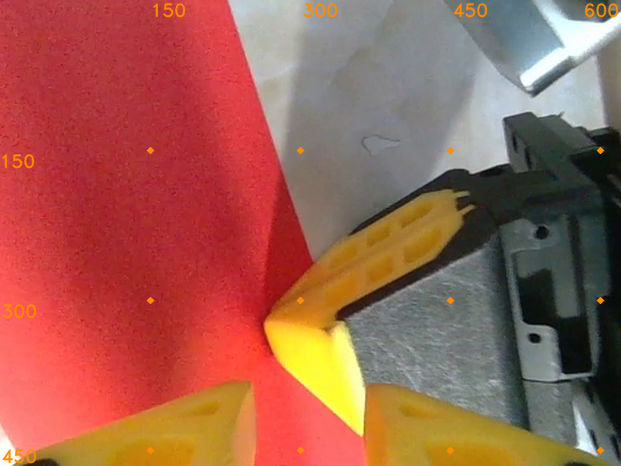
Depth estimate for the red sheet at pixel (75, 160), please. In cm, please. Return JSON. {"estimate_cm": 11.4}
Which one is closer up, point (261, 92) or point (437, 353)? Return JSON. {"estimate": "point (437, 353)"}
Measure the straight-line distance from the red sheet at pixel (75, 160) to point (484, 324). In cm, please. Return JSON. {"estimate_cm": 9.4}
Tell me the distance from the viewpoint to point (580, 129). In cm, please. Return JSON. {"estimate_cm": 13.3}
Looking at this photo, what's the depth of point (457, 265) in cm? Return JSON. {"estimate_cm": 10.3}
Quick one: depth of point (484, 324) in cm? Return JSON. {"estimate_cm": 10.7}
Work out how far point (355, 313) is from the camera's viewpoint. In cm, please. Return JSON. {"estimate_cm": 11.2}
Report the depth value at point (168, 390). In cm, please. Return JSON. {"estimate_cm": 13.3}
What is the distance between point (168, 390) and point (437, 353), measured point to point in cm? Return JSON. {"estimate_cm": 6.8}
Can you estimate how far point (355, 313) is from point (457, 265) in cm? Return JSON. {"estimate_cm": 2.4}
